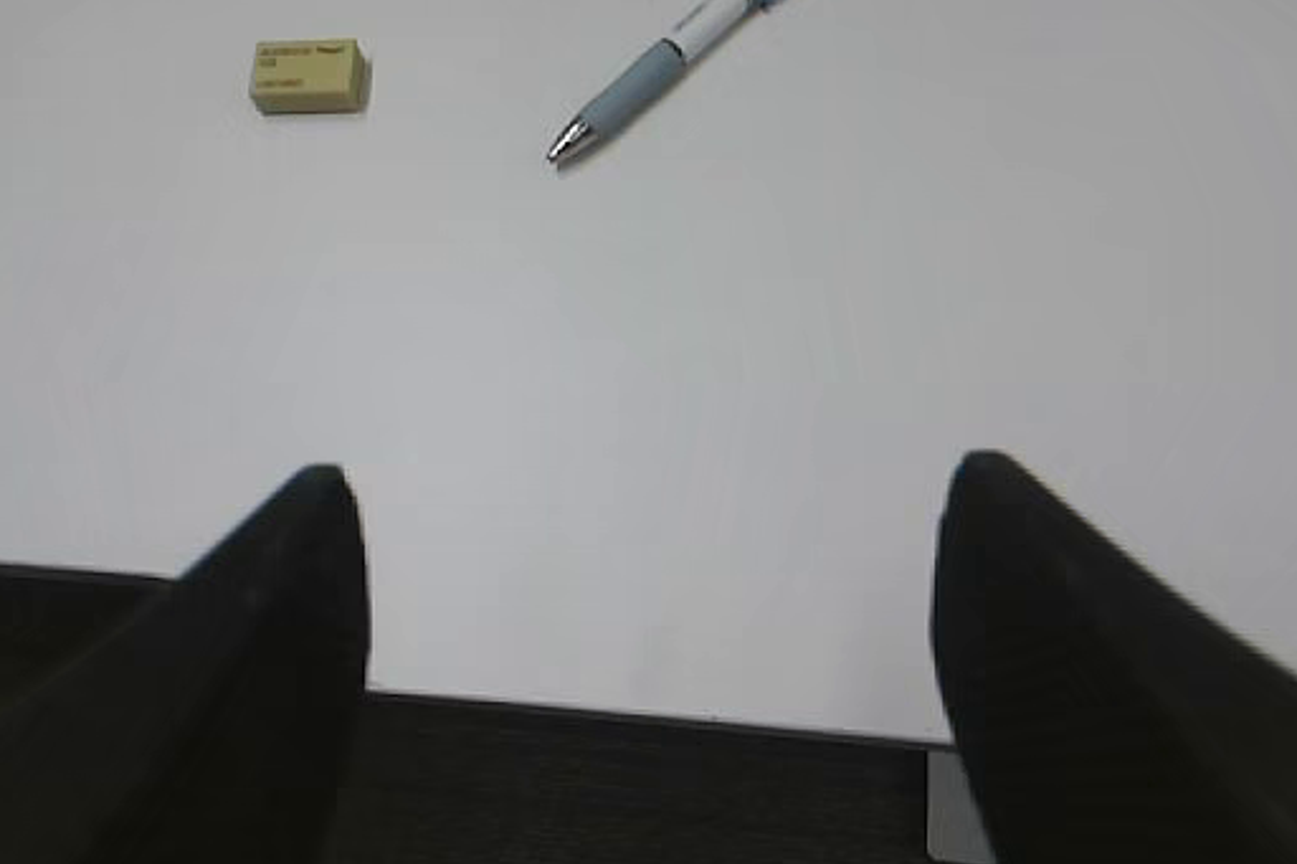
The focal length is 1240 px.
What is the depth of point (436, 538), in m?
0.33
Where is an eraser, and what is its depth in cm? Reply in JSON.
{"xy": [312, 77], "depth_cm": 38.6}
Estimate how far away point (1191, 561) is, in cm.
31.5
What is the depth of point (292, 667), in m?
0.10
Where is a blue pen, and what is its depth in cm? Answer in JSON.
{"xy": [713, 19], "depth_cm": 39.0}
